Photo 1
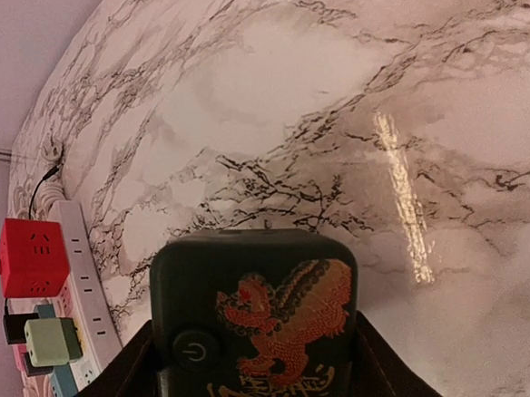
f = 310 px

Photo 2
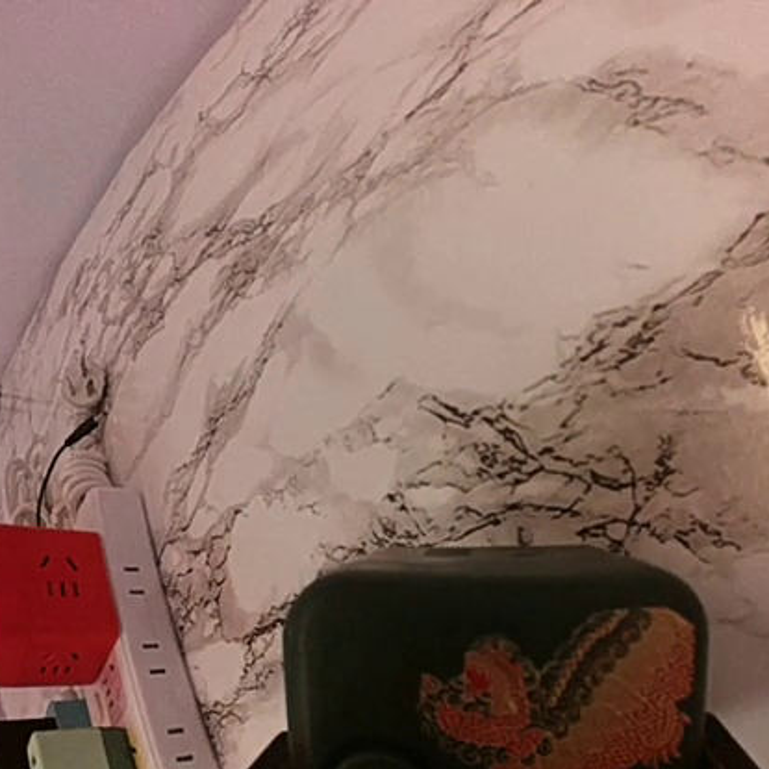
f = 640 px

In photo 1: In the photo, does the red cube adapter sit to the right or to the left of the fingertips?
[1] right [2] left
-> [2] left
